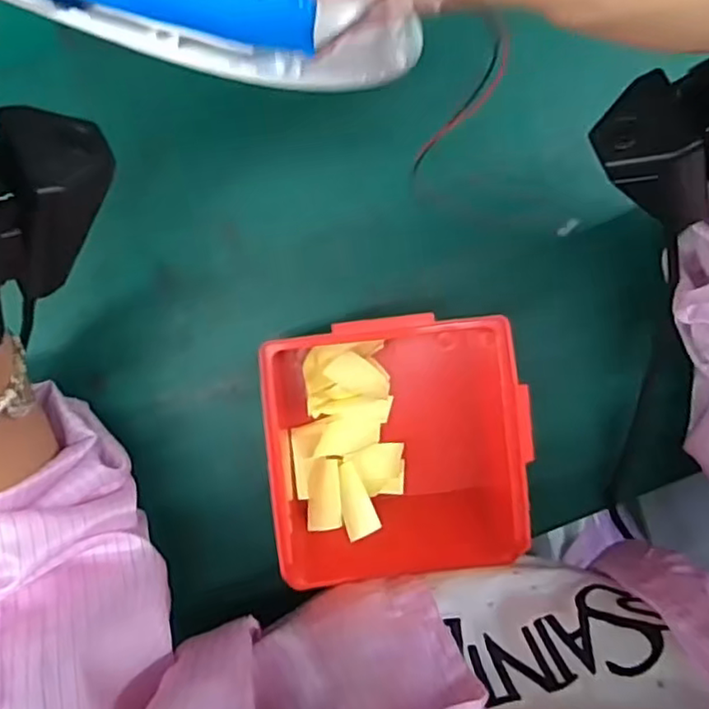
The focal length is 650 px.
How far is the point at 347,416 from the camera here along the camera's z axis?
367 mm

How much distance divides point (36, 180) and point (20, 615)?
173mm

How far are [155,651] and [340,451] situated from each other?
0.137 meters

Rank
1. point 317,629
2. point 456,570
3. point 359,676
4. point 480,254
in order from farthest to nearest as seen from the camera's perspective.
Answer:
1. point 480,254
2. point 456,570
3. point 317,629
4. point 359,676

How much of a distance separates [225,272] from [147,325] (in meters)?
0.053

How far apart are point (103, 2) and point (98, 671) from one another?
0.228 meters

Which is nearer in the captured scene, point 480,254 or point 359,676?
point 359,676

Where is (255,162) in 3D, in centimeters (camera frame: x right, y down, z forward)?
(-5.5, -10.7, 36.1)

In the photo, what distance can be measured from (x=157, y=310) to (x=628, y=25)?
0.942 ft

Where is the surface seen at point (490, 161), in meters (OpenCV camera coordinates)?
(0.075, -0.106, 0.359)

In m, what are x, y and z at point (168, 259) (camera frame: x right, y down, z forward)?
(-0.105, -0.053, 0.364)

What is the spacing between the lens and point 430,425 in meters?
0.375

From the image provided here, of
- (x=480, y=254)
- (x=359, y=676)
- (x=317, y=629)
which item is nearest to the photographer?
(x=359, y=676)

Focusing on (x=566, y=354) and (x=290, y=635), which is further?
(x=566, y=354)

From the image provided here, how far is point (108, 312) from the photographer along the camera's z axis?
35.8cm

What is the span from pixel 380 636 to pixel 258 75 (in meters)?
0.229

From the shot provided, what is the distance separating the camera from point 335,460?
0.365m

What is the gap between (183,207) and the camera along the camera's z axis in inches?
14.25

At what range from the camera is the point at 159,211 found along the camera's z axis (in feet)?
1.180

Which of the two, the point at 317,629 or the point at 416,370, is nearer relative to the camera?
the point at 317,629

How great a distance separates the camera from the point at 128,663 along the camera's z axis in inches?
10.51

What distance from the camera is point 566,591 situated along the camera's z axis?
0.303 metres

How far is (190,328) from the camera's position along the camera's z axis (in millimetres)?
371
